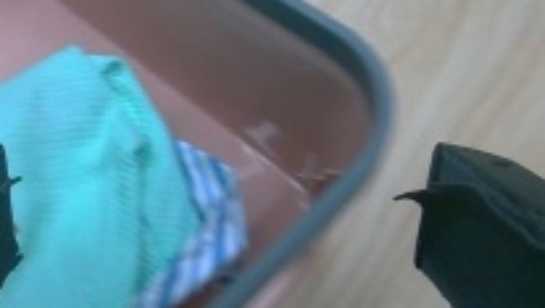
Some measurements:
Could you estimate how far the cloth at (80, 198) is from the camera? Approximately 20.6 cm.
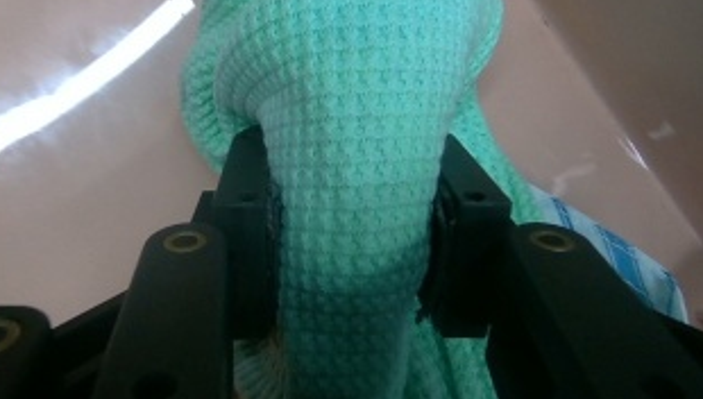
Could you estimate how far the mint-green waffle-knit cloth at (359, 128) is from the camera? Approximately 7.9 cm.
